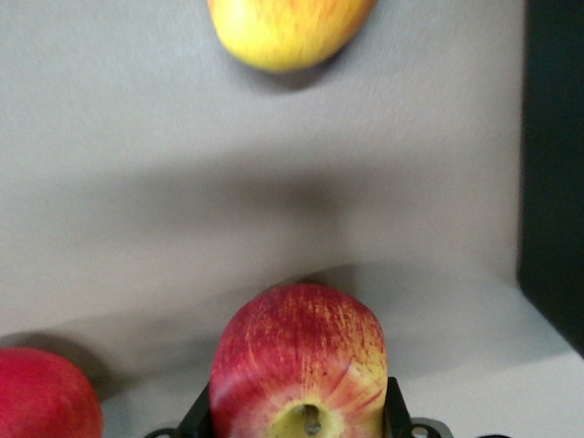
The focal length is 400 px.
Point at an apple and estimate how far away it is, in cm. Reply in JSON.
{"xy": [299, 376], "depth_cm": 12.7}
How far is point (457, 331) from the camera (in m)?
0.205
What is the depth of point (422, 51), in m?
0.153
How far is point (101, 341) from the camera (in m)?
0.178
